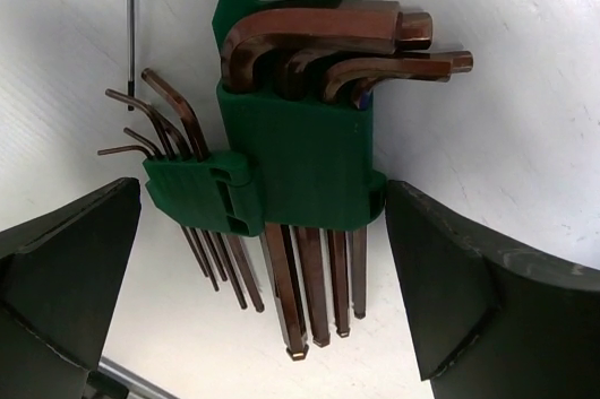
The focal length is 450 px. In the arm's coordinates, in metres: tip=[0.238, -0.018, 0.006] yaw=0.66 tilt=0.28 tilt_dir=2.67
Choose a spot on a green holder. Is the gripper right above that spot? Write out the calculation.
Green holder: at (297, 165)
Going straight down, the gripper lands at: (260, 189)
Error right in the picture ≈ 0.013 m
Error up in the picture ≈ 0.020 m
Picture right, in the arm's axes = (cos(yaw), sin(yaw)) = (cos(0.66), sin(0.66)) = (0.790, 0.613)
Picture up, in the arm's axes = (-sin(yaw), cos(yaw)) = (-0.613, 0.790)
Move = error right × picture right + error up × picture up = 0.013 × (0.790, 0.613) + 0.020 × (-0.613, 0.790) = (-0.002, 0.024) m
Goal = tip + move = (0.238, -0.018) + (-0.002, 0.024) = (0.236, 0.006) m
Length of the move = √((-0.002)² + 0.024²) = 0.024 m
Lined up (within 0.02 m)? 0.024 ≥ 0.02, so no
